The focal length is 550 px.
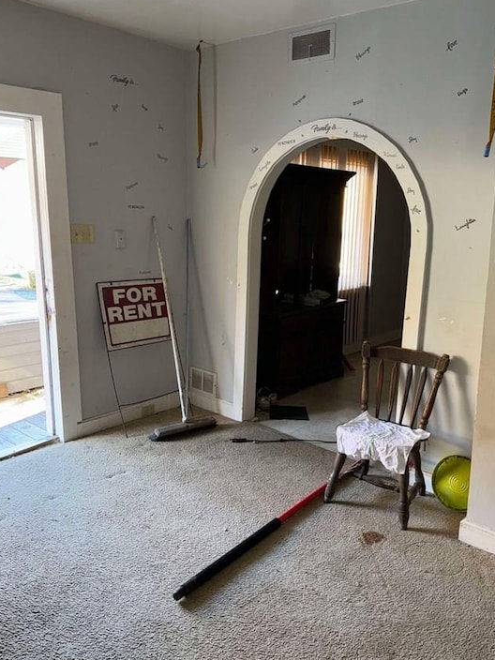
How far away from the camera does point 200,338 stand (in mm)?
4167

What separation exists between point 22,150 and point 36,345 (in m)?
1.70

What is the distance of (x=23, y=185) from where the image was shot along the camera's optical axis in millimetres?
4913

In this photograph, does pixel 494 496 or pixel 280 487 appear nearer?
pixel 494 496

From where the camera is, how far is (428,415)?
2794mm

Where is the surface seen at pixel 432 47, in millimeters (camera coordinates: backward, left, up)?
(-2771, -935, 1427)

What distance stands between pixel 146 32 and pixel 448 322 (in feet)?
8.32

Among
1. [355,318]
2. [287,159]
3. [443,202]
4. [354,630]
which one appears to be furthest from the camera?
[355,318]

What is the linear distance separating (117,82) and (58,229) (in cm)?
102

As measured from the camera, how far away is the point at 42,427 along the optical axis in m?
3.88

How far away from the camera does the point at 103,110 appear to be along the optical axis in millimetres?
3447

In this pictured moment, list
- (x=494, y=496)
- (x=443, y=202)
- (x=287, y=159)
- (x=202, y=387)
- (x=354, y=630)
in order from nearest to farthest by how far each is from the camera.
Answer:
(x=354, y=630), (x=494, y=496), (x=443, y=202), (x=287, y=159), (x=202, y=387)

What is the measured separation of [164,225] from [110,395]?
124cm

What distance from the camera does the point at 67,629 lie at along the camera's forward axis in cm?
198

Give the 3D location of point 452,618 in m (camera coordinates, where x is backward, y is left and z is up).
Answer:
(-2.06, -0.77, -1.08)

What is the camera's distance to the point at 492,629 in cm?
200

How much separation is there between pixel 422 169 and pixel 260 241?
125 centimetres

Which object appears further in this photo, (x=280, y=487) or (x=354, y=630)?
(x=280, y=487)

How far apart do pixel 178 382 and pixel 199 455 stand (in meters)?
0.62

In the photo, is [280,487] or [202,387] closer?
[280,487]

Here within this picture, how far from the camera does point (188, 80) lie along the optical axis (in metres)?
3.86

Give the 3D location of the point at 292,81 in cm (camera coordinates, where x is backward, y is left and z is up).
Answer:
(-335, -28, 151)

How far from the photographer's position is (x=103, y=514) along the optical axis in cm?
273
